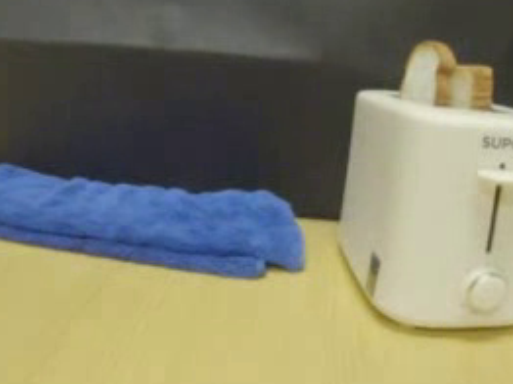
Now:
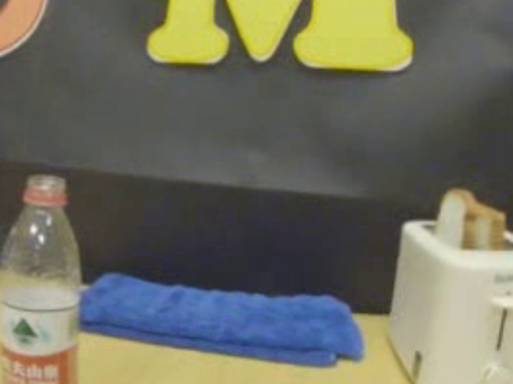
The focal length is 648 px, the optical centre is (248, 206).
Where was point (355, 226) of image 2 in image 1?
[297, 104]
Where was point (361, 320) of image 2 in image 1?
[304, 223]
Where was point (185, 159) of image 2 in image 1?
[91, 26]
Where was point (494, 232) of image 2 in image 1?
[478, 93]
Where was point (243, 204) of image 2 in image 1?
[160, 79]
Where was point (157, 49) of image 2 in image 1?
out of view
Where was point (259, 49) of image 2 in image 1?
out of view
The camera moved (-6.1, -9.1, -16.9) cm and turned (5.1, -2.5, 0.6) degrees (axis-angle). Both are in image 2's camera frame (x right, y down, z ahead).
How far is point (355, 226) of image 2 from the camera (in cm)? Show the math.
Match in image 1: (297, 104)
Lens distortion: too large to triangulate
Depth ≈ 84.3 cm
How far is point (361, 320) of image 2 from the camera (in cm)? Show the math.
Match in image 1: (304, 223)
Lens distortion: too large to triangulate
Depth ≈ 86.7 cm
